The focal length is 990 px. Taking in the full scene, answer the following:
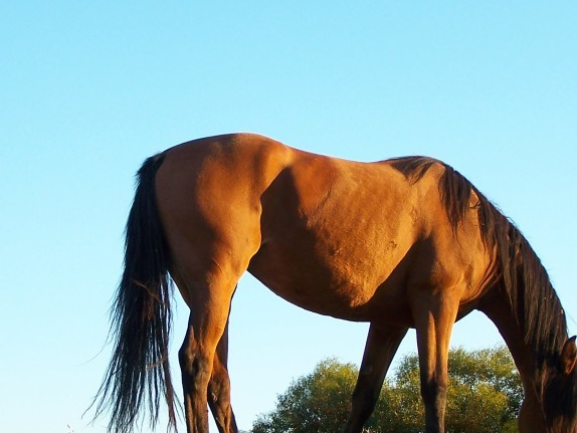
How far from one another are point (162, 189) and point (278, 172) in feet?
3.15

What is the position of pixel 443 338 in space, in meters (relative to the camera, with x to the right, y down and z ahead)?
(1.34, 1.05, 8.66)

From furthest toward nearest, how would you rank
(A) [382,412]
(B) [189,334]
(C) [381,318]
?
(A) [382,412] → (C) [381,318] → (B) [189,334]

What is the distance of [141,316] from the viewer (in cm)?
765

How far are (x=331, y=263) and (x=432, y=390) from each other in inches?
55.4

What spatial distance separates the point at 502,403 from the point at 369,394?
12021 mm

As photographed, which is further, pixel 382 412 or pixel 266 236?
pixel 382 412

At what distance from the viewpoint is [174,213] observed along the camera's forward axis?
772cm

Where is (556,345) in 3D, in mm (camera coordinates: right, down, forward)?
(2433, 1171, 9167)

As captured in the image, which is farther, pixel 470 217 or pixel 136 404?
pixel 470 217

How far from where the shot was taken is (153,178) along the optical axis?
794cm

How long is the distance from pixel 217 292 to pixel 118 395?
1080 millimetres

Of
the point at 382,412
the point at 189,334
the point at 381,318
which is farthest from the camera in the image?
the point at 382,412

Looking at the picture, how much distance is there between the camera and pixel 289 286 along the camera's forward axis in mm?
8390

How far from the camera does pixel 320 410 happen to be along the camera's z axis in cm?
2095

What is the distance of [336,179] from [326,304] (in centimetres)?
113

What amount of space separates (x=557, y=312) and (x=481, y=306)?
0.70m

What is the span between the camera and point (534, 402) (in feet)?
30.1

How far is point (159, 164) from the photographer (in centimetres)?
806

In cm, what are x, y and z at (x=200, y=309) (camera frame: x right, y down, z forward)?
(-66, 70, 745)

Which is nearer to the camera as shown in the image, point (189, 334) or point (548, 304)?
point (189, 334)

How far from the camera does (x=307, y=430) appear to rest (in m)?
20.8

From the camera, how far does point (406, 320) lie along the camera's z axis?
29.8ft
